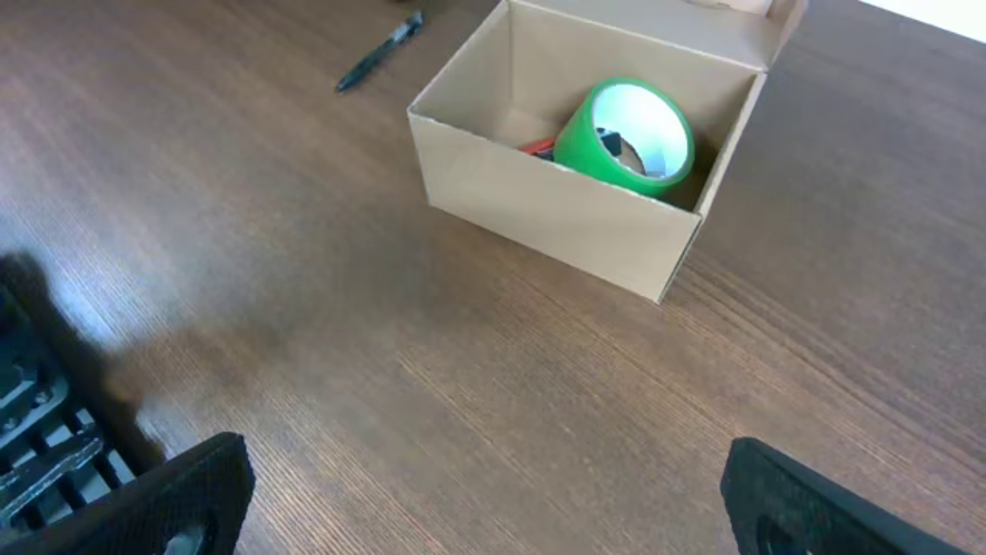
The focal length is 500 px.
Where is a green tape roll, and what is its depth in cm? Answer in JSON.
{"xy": [627, 108], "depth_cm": 36.5}
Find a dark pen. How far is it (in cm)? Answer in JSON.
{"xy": [409, 30], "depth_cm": 51.6}
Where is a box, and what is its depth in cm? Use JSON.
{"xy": [549, 45], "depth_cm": 40.0}
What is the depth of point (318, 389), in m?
0.33
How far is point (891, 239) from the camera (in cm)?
37.1
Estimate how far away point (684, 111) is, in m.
0.37
